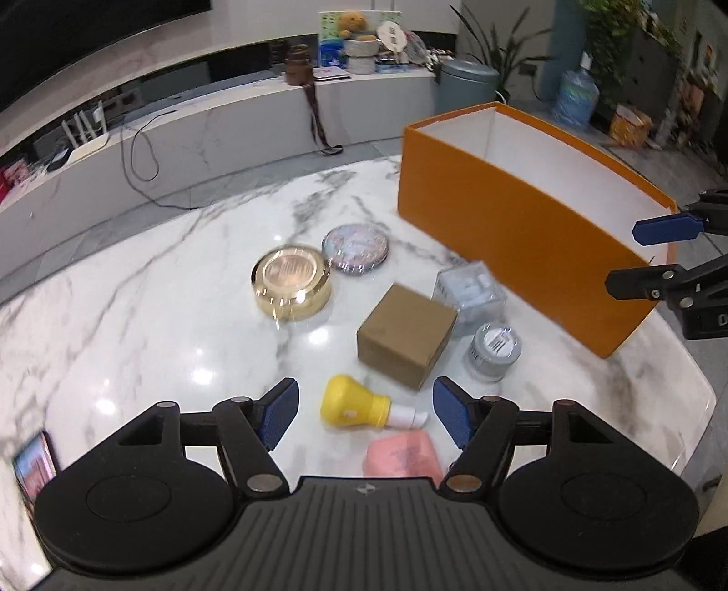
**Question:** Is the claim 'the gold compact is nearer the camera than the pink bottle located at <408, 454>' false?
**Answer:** yes

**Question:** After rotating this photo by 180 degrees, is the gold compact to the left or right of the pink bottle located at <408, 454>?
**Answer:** right

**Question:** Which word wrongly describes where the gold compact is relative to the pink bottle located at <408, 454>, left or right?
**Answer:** right

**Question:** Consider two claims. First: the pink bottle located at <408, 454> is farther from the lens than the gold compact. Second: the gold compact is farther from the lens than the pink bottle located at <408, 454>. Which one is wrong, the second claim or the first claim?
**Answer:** the first claim

